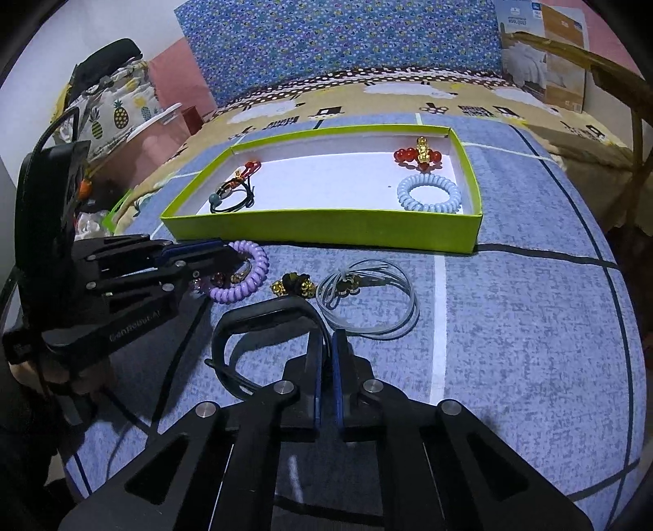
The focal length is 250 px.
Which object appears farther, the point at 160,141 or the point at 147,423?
the point at 160,141

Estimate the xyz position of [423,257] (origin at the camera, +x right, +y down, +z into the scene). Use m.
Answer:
(0.063, -0.011, 0.153)

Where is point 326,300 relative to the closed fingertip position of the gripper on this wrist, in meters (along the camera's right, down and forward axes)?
(0.000, -0.021, 0.019)

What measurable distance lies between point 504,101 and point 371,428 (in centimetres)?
100.4

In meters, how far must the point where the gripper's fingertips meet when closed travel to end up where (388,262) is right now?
0.07

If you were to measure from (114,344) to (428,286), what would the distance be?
0.17 meters

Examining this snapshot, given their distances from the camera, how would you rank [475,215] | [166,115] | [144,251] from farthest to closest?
1. [166,115]
2. [144,251]
3. [475,215]

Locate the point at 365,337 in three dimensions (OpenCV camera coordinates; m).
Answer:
(0.022, 0.034, 0.130)

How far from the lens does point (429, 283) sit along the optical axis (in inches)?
5.57

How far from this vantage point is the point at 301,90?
36.01 inches

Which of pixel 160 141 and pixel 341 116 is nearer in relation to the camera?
pixel 341 116

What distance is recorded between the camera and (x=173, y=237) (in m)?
0.24

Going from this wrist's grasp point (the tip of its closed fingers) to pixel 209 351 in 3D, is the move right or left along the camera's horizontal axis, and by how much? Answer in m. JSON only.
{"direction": "left", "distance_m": 0.074}

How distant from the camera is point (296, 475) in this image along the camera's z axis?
0.09 m

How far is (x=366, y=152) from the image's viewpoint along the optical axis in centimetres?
25.4

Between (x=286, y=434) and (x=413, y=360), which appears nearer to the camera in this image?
(x=286, y=434)

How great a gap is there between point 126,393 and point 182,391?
0.210 feet

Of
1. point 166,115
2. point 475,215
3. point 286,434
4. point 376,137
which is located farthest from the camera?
point 166,115

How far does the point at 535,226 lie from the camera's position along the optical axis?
14.5 centimetres

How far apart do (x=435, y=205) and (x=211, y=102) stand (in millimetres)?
1598

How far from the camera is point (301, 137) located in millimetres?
265

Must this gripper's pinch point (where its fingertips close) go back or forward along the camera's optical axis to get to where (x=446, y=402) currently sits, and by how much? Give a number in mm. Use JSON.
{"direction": "back", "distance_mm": 63}

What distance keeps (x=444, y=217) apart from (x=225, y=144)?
0.44m

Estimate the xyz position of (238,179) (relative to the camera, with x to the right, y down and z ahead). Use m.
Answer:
(-0.099, -0.107, 0.260)

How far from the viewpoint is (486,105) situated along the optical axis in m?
0.52

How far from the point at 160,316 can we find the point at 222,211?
0.489 ft

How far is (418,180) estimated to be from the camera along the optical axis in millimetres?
196
